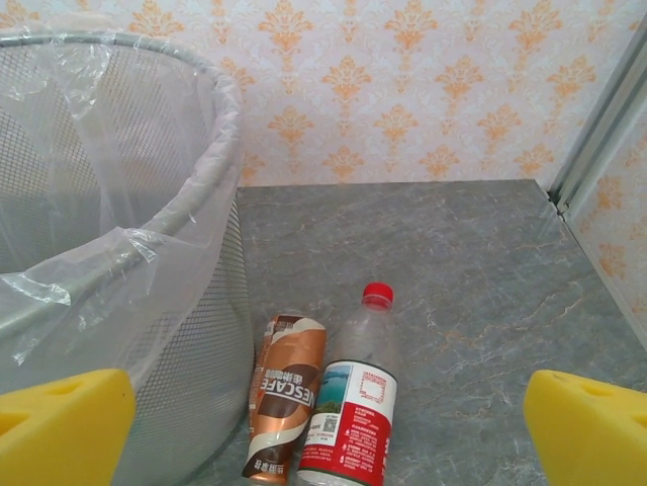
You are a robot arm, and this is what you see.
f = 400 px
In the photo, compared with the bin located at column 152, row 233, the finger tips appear lower.
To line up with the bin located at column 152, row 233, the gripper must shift left.
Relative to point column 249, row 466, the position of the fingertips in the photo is higher.
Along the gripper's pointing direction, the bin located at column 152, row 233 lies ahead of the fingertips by 0.066 m.
